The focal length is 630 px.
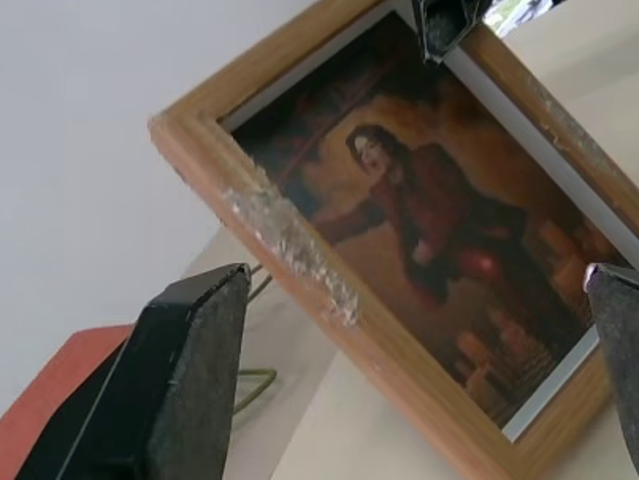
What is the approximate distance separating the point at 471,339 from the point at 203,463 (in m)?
0.135

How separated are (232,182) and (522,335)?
10.5cm

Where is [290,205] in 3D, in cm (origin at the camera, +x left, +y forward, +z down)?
(0.8, 19.1, -1.0)

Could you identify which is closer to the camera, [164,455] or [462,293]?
[164,455]

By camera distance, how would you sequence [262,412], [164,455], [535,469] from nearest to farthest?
1. [164,455]
2. [535,469]
3. [262,412]

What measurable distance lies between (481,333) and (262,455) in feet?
0.535

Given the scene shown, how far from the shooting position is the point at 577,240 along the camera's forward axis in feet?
0.706

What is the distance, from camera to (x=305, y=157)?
8.03 inches

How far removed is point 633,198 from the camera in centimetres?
21.5

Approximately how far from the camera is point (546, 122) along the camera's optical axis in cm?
21.6

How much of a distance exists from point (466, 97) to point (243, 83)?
7.9 centimetres

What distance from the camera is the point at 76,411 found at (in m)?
0.067

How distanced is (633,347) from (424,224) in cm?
12.2

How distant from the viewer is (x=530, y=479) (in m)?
0.182

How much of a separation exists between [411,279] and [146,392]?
0.460 feet

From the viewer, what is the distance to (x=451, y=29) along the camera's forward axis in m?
0.212

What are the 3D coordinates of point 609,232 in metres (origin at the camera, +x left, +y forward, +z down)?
(-0.104, 0.217, -0.003)

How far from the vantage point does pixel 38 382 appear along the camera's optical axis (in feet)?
1.423

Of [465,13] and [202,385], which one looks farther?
[465,13]

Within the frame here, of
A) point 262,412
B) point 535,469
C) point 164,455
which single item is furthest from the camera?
point 262,412

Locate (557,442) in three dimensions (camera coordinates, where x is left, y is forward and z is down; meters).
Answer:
(-0.074, 0.187, 0.063)

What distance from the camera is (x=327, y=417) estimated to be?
11.97 inches
